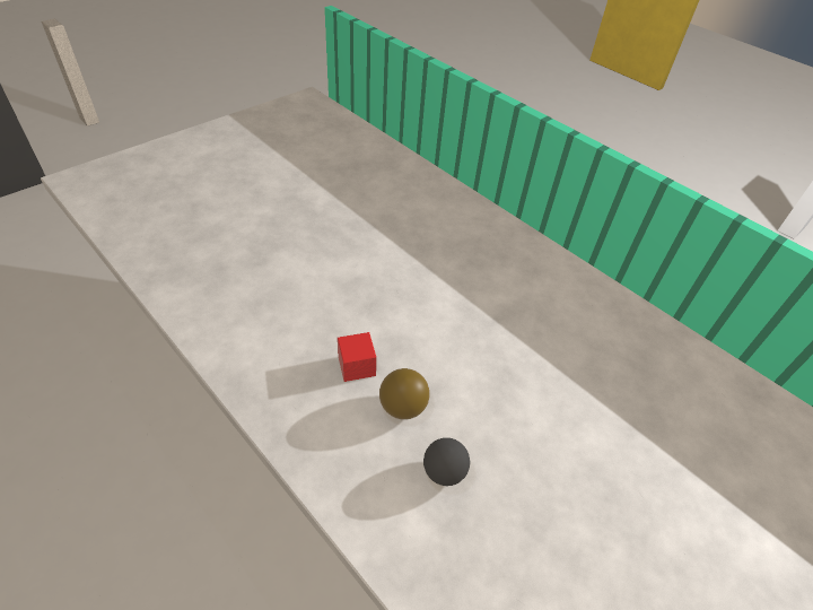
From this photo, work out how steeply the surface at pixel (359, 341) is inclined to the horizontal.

0°

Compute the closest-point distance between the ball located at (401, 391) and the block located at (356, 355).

0.030 m

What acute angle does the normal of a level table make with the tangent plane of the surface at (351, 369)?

0°

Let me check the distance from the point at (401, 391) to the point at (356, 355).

0.092 m

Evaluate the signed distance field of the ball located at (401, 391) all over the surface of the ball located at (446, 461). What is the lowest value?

0.045 m

